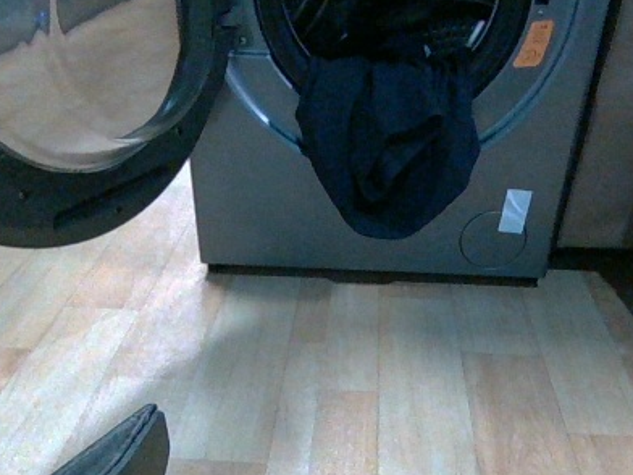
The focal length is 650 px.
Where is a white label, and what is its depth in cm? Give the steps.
Location: (519, 197)
Opposite edges: (511, 233), (520, 189)
Size in the image = sqrt((520 - 511)**2 + (233 - 189)**2) = 45 px
Physical size ~ 8.2 cm
Depth = focal length * physical size / size in the image = 650 * 8.2 / 45 = 118.4 cm
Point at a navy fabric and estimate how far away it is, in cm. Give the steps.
Location: (386, 123)
Opposite edges: (311, 158), (473, 124)
Size in the image = sqrt((473 - 311)**2 + (158 - 124)**2) = 166 px
Physical size ~ 25.7 cm
Depth = focal length * physical size / size in the image = 650 * 25.7 / 166 = 100.6 cm
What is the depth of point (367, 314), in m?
1.088
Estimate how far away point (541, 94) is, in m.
1.004
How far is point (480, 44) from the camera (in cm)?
96.6
